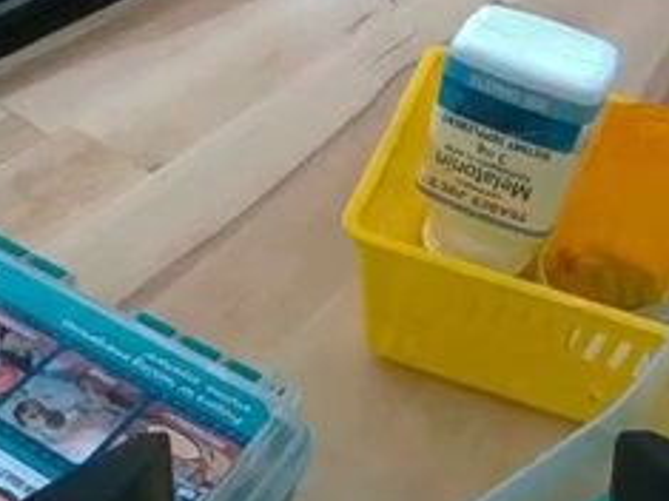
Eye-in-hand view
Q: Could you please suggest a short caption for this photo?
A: Supplement bottle in a yellow basket
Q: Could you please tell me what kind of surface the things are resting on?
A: A light wood-look surface
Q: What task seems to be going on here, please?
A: Possibly sorting or tidying household items
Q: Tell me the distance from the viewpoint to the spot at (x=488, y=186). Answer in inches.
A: 11.4 inches
